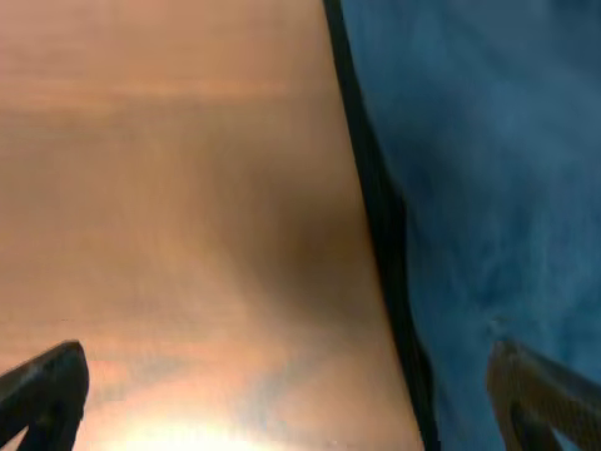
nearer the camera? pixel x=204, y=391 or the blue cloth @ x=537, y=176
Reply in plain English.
That's pixel x=204, y=391.

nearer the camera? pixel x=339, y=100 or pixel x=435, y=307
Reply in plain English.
That's pixel x=435, y=307.

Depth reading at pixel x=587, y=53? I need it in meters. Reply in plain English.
Close to 0.29 m.

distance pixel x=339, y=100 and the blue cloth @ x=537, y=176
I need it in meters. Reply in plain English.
Around 0.14 m, point to point.

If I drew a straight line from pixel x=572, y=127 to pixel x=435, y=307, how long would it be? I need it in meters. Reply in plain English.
My estimate is 0.16 m.

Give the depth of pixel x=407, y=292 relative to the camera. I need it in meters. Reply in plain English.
It's 0.25 m away.

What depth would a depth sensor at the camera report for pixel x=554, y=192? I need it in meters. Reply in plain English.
Its depth is about 0.27 m.

